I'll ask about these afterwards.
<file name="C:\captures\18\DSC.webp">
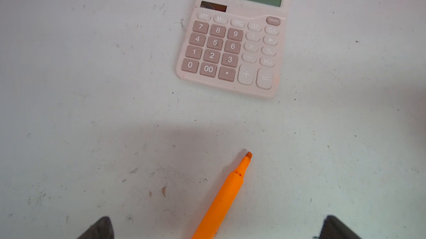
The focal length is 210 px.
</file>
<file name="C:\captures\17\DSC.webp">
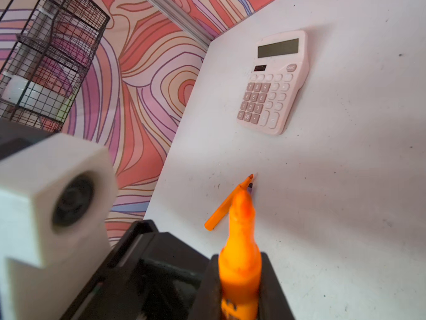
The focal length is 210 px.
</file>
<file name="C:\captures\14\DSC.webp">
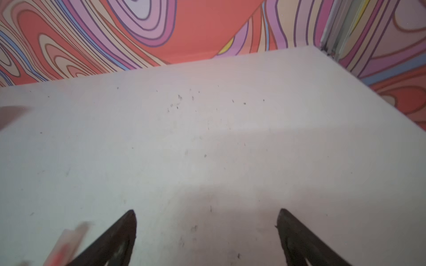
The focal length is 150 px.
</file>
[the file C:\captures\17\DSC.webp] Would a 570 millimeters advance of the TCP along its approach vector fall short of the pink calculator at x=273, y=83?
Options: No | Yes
No
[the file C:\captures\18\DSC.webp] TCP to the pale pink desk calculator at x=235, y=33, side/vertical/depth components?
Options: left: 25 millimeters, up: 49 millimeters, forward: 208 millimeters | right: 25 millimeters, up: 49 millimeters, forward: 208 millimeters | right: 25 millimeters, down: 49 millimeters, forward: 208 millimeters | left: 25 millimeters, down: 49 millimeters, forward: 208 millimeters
right: 25 millimeters, up: 49 millimeters, forward: 208 millimeters
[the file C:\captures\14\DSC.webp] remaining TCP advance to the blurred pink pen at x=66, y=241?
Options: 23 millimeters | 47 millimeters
23 millimeters
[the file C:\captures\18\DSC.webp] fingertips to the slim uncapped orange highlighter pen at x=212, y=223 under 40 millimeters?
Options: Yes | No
No
